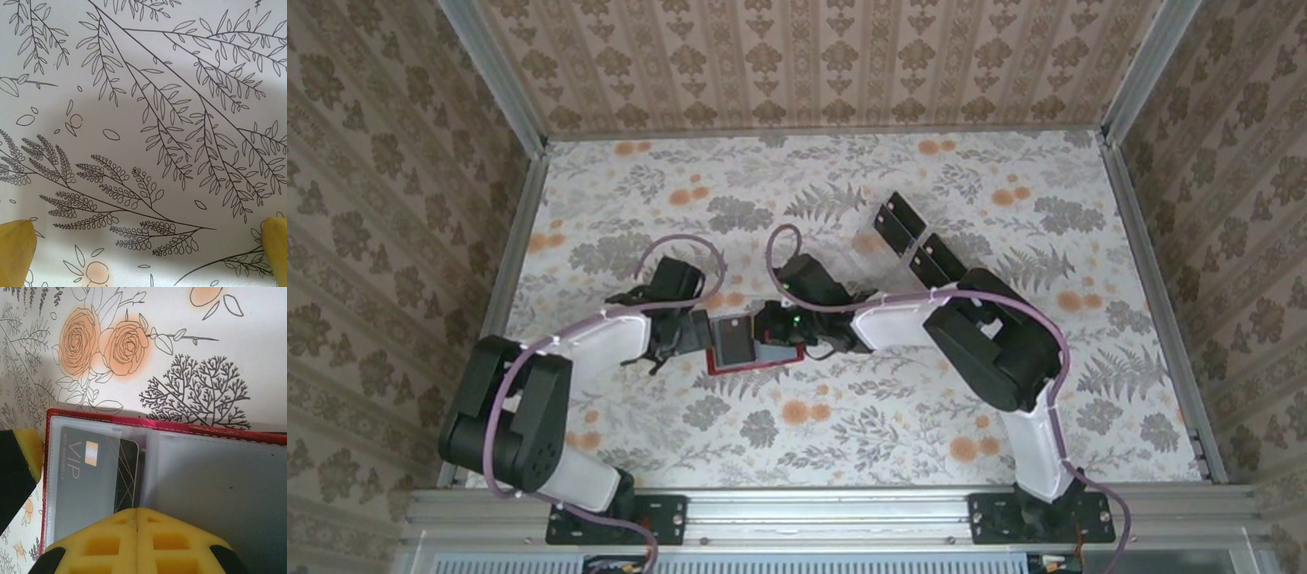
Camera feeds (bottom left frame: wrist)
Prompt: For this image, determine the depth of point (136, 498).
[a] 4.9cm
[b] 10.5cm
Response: b

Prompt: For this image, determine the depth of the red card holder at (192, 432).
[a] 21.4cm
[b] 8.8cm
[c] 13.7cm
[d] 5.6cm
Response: b

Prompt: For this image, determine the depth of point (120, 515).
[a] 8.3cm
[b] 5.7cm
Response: a

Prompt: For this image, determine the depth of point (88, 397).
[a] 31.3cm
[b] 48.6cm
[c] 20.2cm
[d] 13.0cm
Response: d

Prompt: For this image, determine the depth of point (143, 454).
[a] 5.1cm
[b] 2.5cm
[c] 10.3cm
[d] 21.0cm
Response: c

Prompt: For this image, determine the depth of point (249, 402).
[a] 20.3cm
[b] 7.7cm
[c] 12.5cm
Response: b

